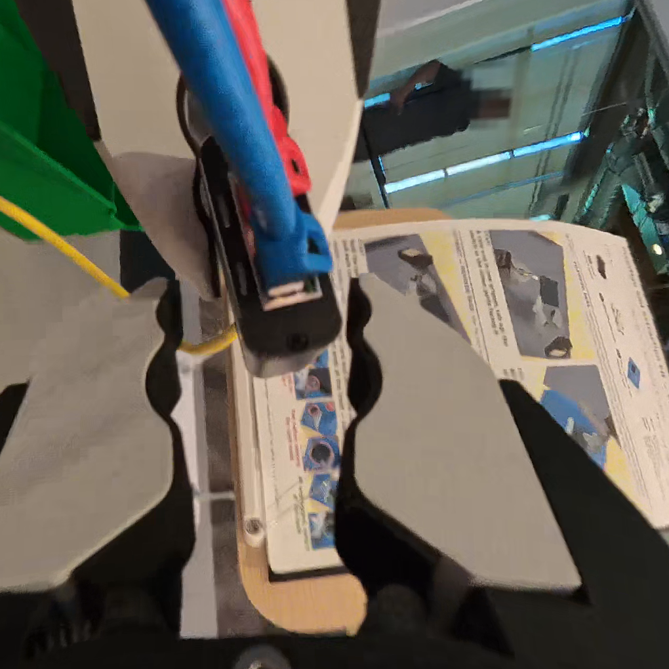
<question>Which is the far one, the point at (x=445, y=624) or the point at (x=176, y=583)?</question>
<answer>My answer is the point at (x=176, y=583).</answer>
<question>Determine the distance from the point at (x=548, y=44) to the point at (x=300, y=4).</question>
<answer>Just about 486.8 centimeters.</answer>
<question>What's the z-distance of the point at (x=300, y=4) from the camera?</question>
<answer>Around 13.6 centimeters.</answer>
<question>How far from the camera would you say the point at (x=548, y=44) is?</question>
<answer>Depth: 420.0 centimeters.</answer>
